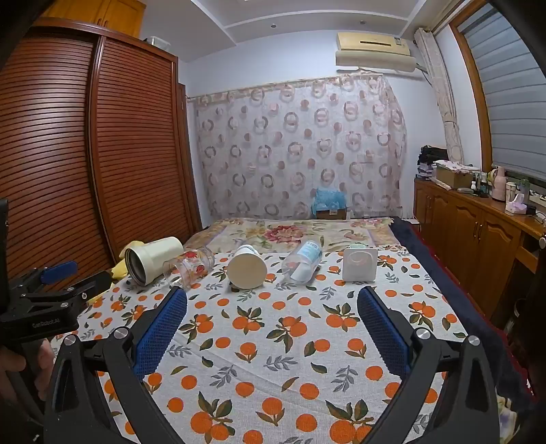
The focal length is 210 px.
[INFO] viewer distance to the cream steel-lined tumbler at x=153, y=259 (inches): 15.5
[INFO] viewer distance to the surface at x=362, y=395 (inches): 5.9
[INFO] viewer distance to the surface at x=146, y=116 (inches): 37.8
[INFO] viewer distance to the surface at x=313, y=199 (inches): 86.9
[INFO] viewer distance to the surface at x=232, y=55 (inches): 72.0
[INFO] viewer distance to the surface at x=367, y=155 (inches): 74.8
